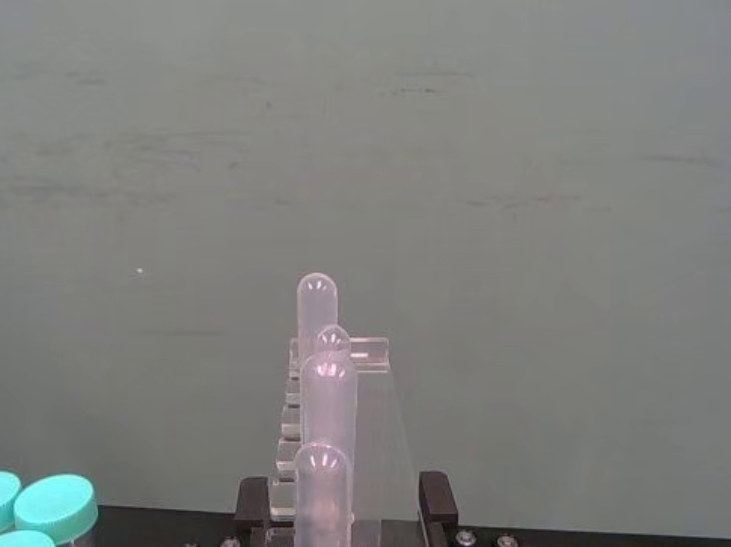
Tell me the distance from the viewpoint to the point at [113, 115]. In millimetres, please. About 677 mm
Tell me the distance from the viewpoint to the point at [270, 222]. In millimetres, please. About 718 mm
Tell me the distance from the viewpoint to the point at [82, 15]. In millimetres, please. About 640 mm
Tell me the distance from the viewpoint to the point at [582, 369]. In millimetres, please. About 781 mm
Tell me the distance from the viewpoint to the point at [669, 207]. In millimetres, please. About 699 mm
